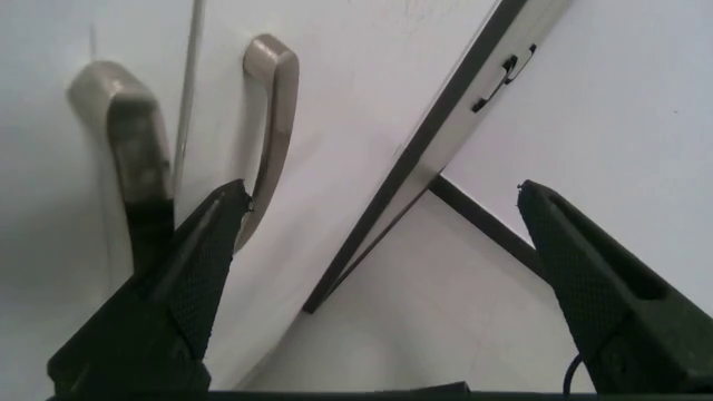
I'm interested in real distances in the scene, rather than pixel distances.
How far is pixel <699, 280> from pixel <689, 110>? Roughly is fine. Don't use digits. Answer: Forty-seven centimetres.
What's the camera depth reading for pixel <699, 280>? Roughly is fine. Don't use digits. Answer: Ninety-five centimetres.
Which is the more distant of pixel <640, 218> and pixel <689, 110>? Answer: Pixel <640, 218>.
